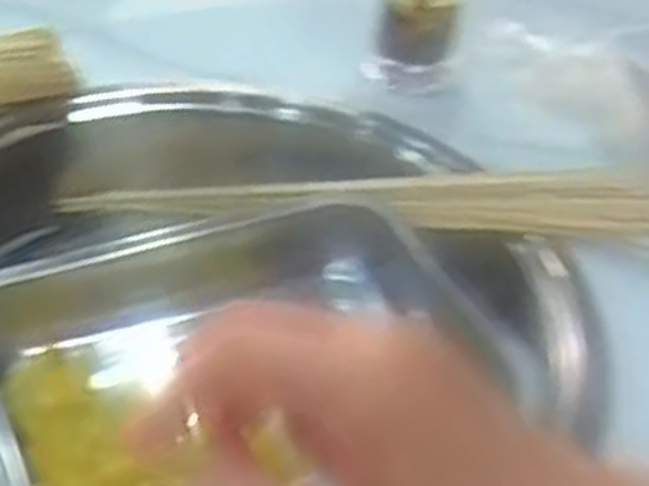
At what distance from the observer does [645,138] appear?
731mm

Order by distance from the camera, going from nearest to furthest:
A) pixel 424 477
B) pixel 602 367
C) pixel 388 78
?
pixel 424 477
pixel 602 367
pixel 388 78

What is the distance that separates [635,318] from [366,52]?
10.69 inches

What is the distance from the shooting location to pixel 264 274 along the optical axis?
65.3cm

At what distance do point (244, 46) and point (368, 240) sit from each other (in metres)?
0.215

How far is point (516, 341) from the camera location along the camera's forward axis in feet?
1.915

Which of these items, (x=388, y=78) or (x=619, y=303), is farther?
(x=388, y=78)

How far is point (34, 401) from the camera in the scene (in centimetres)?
54.2

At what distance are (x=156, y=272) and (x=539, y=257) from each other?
222mm

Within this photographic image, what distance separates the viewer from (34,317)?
68.0 centimetres

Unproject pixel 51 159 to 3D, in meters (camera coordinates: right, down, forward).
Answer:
(-0.172, -0.052, 0.691)

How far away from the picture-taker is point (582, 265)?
2.024 ft

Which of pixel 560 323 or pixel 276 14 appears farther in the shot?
pixel 276 14

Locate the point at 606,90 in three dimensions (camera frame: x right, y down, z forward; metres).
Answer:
(0.183, -0.100, 0.742)

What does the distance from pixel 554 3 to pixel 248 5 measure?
348mm

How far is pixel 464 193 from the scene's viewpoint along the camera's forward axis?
2.121 ft

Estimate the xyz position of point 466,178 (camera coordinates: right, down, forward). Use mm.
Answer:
(81, -38, 652)

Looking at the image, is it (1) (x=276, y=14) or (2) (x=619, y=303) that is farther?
(1) (x=276, y=14)

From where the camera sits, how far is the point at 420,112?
0.738 metres

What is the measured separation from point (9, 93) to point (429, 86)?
0.897 feet

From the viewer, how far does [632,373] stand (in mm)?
553

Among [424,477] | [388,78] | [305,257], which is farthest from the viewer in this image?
[388,78]

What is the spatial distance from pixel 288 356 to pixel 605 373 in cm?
28.7
